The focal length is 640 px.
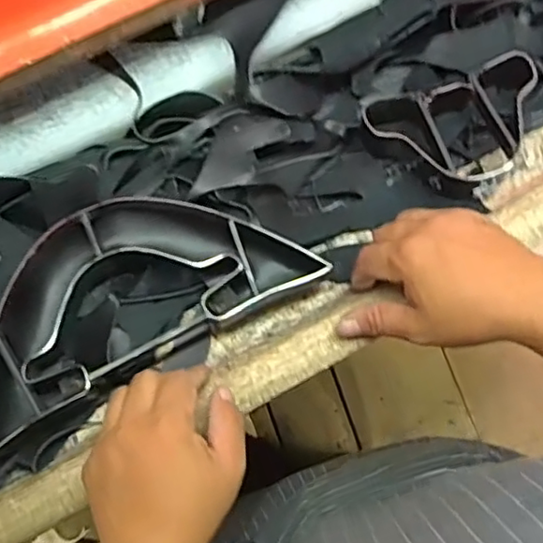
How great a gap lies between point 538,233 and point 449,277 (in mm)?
128

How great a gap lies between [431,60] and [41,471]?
1.365 feet

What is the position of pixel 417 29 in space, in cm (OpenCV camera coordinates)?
(11.3, -18.4, 50.8)

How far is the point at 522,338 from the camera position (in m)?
0.356

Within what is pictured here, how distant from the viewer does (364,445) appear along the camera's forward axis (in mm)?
1285

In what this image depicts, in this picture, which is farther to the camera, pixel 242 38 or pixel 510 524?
pixel 242 38

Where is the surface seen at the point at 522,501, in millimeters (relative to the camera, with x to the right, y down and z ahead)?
(102, 93, 248)

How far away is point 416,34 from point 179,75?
0.633 ft

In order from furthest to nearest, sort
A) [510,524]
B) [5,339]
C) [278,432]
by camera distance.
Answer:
[278,432] → [5,339] → [510,524]

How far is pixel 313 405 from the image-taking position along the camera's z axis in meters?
1.298

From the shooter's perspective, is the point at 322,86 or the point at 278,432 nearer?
the point at 322,86

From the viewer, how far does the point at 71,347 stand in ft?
1.494

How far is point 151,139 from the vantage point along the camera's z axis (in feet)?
1.554

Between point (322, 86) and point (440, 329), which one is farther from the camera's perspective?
point (322, 86)

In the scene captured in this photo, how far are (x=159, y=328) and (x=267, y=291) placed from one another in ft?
0.277

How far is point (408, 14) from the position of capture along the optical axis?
1.631 ft

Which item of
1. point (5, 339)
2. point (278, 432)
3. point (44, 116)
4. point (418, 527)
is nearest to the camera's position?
point (418, 527)

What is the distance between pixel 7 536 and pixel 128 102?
1.018 feet

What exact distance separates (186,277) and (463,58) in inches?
10.63

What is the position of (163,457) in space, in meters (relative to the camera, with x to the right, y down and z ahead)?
(-0.061, 0.106, 0.353)

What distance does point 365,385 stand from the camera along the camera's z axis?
1.332 metres

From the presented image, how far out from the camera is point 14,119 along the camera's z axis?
1.561 feet

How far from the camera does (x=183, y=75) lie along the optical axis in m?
0.490
